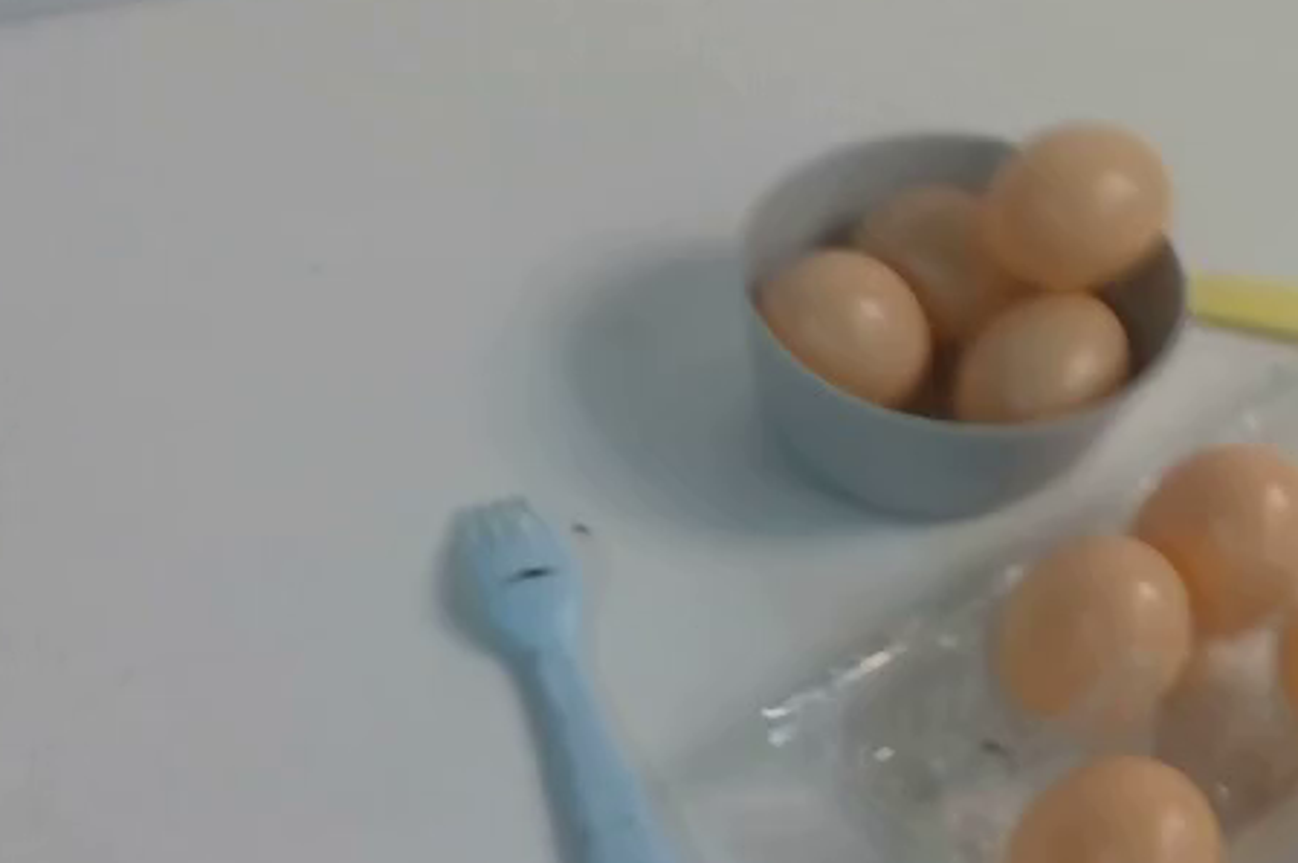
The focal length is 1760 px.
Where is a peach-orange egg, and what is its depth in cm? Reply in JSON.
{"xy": [844, 311], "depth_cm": 46.4}
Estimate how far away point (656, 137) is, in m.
0.597
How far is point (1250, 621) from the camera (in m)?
0.423
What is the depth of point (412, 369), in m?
0.521
